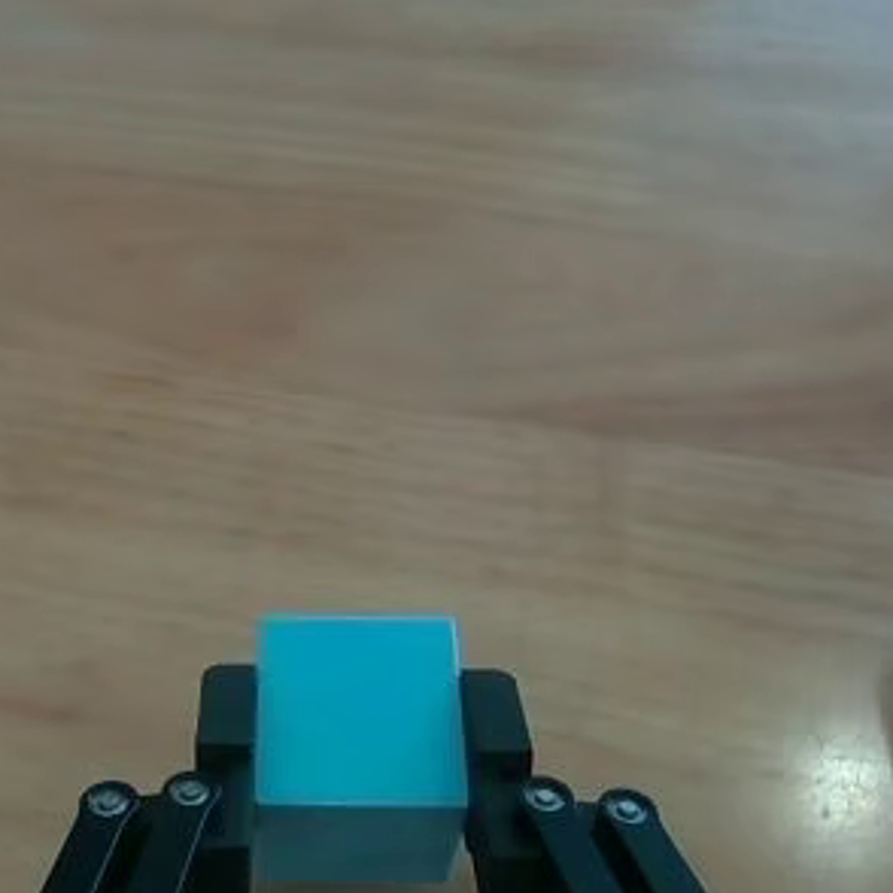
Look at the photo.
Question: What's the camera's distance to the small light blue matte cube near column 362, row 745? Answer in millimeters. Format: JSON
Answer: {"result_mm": 167}

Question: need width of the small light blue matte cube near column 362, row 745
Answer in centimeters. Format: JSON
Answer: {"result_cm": 3}

